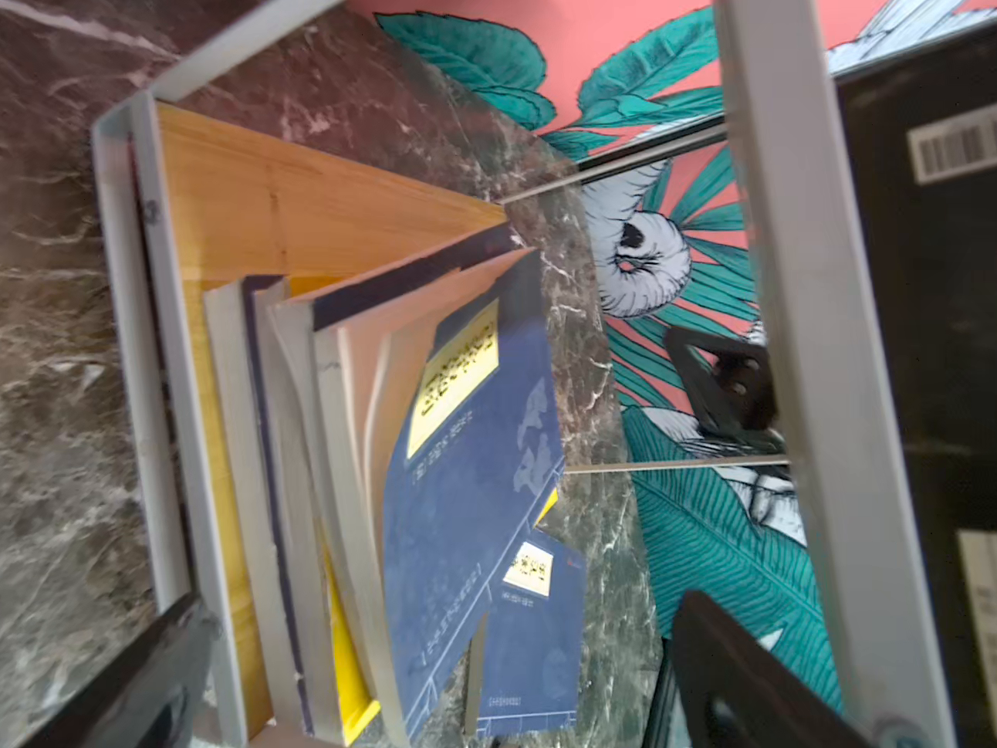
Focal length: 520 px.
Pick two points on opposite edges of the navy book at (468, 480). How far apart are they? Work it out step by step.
Physical span ≈ 19.5 cm
Endpoints: (395, 681), (540, 286)
Apparent span = √((540 - 395)² + (681 - 286)²) = 421 px
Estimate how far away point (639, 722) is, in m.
0.63
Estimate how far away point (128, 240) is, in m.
0.19
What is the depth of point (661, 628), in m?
0.84
